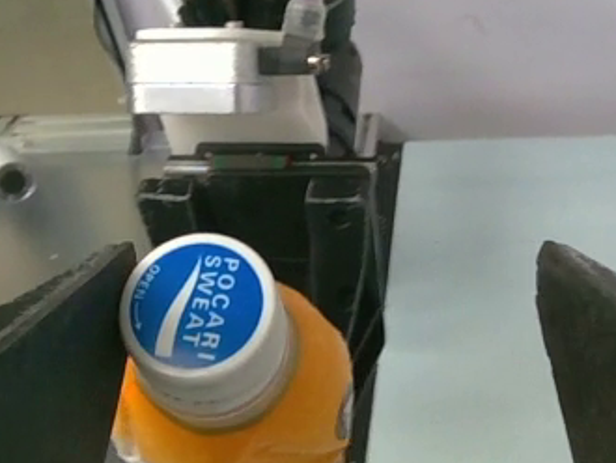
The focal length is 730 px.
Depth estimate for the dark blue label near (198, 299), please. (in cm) approx. 14.1cm
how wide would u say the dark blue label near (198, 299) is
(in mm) approx. 24mm
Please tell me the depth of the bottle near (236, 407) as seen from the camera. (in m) approx. 0.147m
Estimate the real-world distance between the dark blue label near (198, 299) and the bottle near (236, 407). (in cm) approx. 2.5cm
